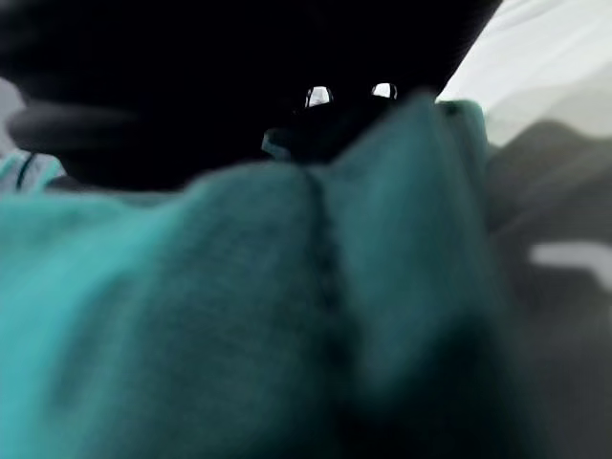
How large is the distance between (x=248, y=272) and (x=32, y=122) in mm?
74

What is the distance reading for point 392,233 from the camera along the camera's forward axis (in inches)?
1.85

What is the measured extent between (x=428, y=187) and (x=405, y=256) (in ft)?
0.045

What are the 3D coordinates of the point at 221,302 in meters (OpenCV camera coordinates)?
(-0.010, 0.008, 0.039)

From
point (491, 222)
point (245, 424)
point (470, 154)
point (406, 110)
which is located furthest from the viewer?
point (491, 222)

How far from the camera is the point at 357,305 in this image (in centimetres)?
4.3

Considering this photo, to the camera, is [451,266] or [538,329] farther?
[538,329]

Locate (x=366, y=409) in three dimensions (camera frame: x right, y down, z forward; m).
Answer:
(0.009, 0.023, 0.039)

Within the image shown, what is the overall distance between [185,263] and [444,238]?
1.55 inches

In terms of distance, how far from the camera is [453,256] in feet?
0.146

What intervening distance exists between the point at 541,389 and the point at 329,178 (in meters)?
0.101

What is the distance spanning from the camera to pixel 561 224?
12.0cm

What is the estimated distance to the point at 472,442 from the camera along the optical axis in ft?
0.135

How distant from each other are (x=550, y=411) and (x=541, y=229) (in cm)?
7.3

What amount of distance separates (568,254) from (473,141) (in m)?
0.071

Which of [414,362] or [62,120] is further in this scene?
[62,120]

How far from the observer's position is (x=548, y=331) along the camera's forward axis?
10.1 centimetres

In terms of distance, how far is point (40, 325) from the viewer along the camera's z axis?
4.1cm

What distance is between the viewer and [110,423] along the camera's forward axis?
3.1cm

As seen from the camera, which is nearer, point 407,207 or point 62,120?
point 407,207

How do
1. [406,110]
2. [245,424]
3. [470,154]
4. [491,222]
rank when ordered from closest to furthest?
[245,424] → [406,110] → [470,154] → [491,222]

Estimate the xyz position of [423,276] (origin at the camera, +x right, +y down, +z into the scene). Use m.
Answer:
(0.019, 0.005, 0.044)

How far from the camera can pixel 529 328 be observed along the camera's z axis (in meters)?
0.105
